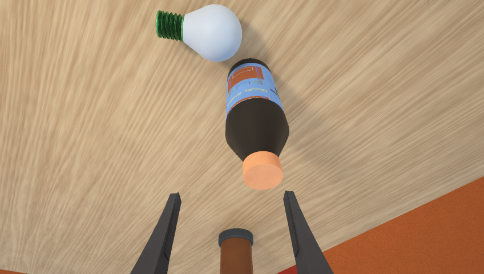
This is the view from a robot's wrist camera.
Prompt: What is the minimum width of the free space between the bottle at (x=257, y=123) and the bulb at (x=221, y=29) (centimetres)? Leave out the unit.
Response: 1.8

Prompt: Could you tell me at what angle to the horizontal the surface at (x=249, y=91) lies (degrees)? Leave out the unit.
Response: 90

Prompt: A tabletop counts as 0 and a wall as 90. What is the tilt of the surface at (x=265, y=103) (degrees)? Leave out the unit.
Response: 90

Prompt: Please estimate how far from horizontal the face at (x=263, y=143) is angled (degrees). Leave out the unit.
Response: 63

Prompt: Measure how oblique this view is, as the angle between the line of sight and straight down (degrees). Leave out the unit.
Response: 40

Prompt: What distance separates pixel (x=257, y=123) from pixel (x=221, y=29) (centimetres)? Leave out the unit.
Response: 9.9

